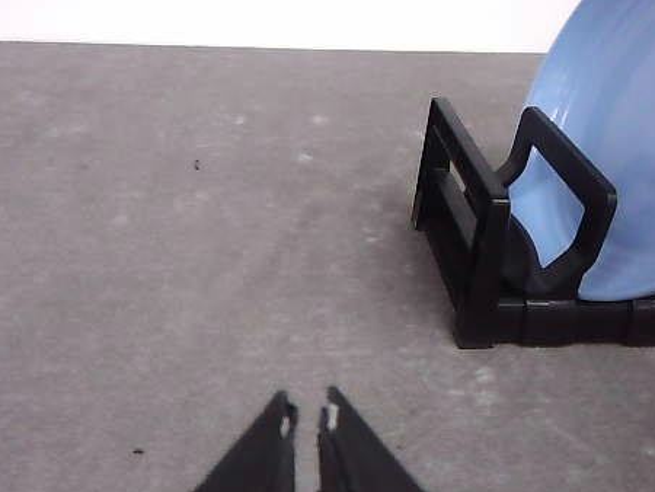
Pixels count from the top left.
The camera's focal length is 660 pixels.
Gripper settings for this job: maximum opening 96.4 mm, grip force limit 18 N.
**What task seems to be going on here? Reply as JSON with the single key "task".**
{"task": "placing a plate in a dish rack or taking it out"}

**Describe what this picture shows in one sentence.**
A gripper points across a mottled grey surface, with a blue plate standing in a black rack on the right.

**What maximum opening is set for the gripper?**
96.4 mm

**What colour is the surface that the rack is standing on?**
Mottled grey

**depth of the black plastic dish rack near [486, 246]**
289 millimetres.

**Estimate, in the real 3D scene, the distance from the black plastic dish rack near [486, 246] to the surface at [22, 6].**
588 millimetres.

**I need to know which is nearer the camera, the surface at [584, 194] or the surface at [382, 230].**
The surface at [584, 194].

